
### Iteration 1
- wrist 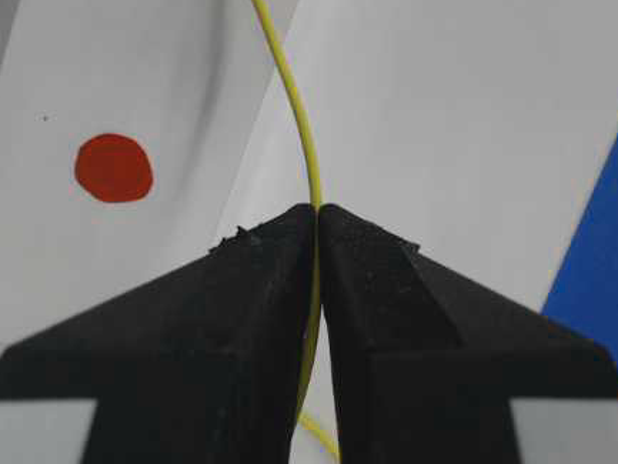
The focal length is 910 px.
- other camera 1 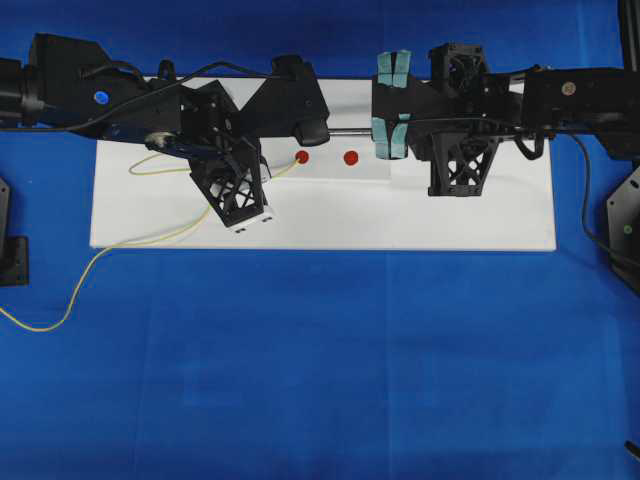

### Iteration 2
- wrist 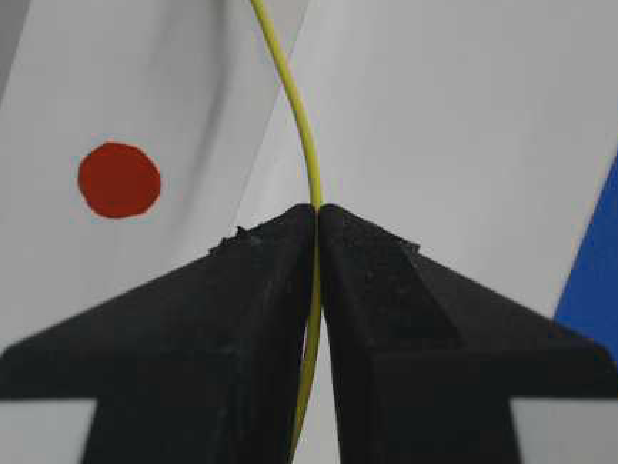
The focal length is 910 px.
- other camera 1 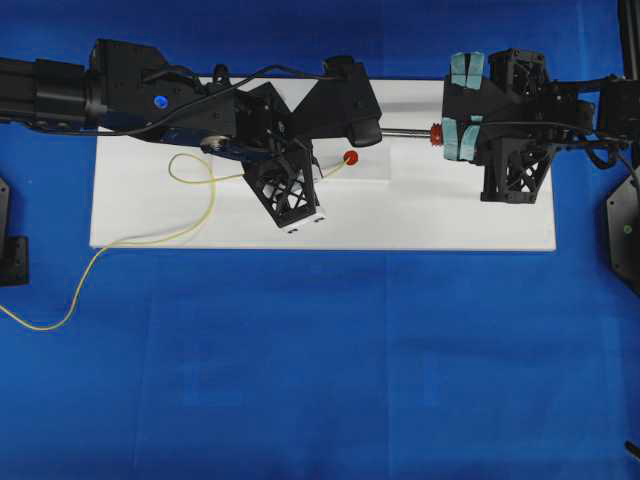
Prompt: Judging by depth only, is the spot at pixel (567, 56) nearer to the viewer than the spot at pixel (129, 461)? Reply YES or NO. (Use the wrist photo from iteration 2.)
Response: NO.

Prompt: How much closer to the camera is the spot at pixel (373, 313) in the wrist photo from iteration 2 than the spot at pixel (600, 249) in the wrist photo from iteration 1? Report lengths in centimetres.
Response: 14.2 centimetres.

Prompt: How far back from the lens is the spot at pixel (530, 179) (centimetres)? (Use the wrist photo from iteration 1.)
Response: 22.9 centimetres.

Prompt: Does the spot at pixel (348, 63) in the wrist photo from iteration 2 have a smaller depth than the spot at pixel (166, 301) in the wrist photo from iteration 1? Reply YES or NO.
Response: NO.

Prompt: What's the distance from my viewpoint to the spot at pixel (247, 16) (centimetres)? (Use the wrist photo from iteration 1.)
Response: 18.8 centimetres.

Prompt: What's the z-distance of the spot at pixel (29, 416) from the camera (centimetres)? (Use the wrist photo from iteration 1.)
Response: 6.9 centimetres.

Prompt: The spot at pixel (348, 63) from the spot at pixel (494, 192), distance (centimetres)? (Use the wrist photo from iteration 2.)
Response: 4.9 centimetres.

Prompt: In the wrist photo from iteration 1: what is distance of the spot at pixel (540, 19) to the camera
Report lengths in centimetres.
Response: 21.8 centimetres.

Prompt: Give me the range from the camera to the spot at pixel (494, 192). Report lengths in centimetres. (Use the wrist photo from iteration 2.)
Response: 22.7 centimetres.

